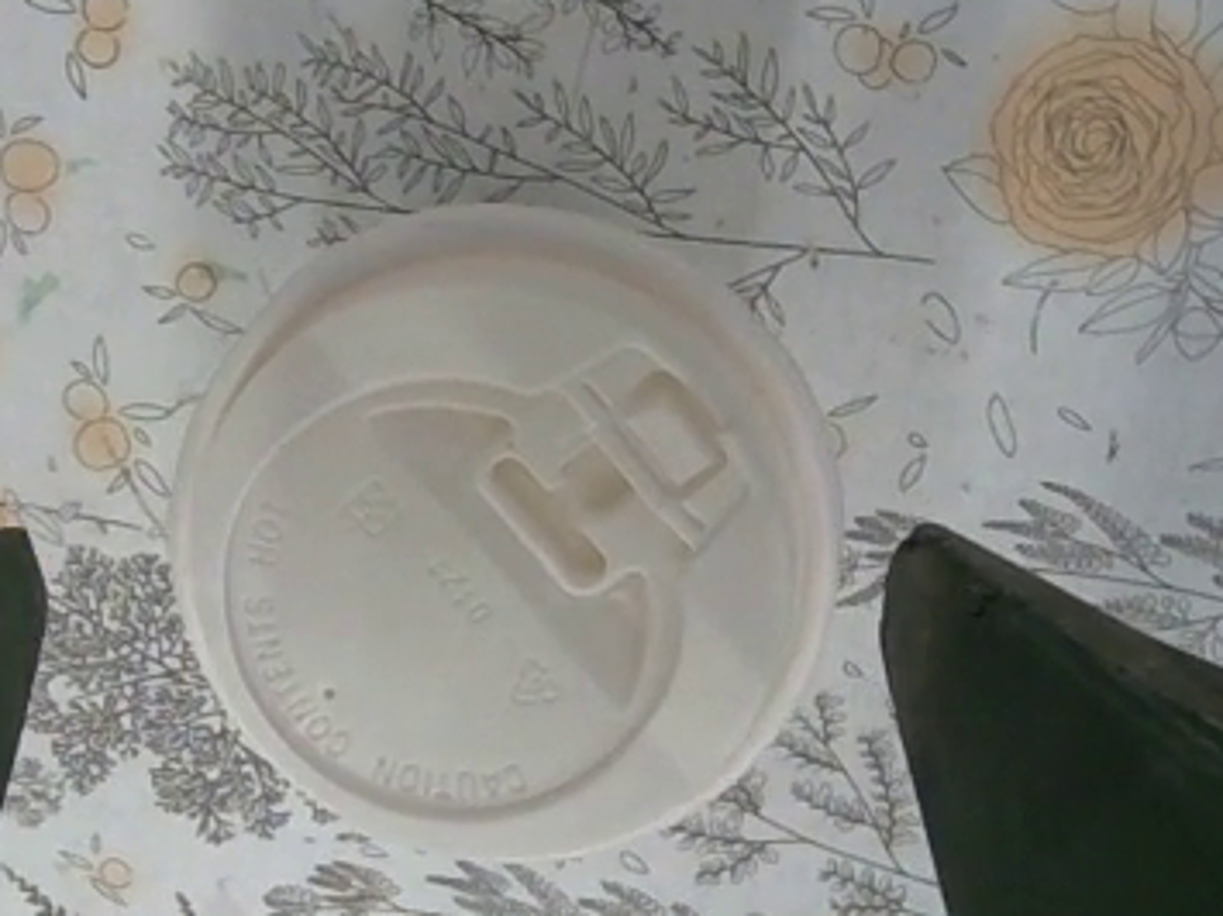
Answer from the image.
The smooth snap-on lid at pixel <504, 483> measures 85 millimetres across.
